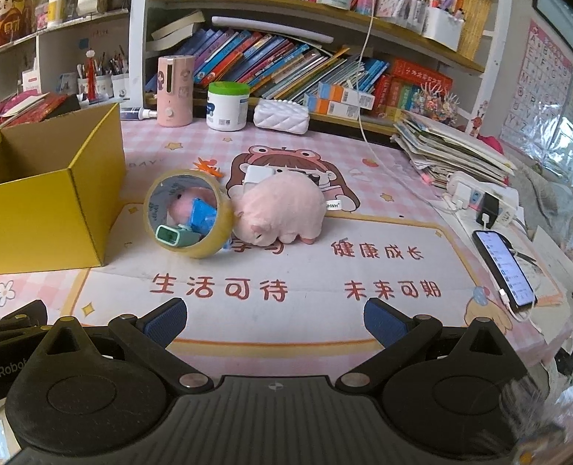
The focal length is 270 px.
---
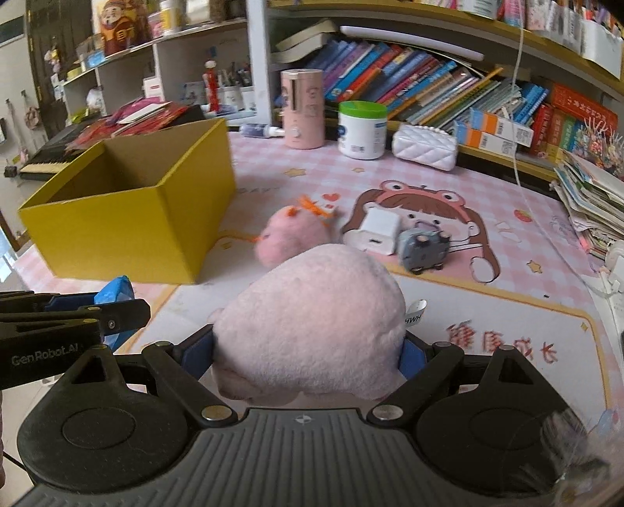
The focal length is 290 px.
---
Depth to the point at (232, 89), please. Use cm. About 78.1 centimeters.
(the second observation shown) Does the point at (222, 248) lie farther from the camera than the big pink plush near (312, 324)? Yes.
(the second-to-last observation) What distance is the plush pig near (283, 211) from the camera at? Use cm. The camera is 27.9 centimeters from the plush pig near (283, 211).
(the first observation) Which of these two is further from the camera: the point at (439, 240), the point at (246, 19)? The point at (246, 19) is more distant.
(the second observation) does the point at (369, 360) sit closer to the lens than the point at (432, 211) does Yes.
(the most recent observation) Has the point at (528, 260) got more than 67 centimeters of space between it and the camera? No.
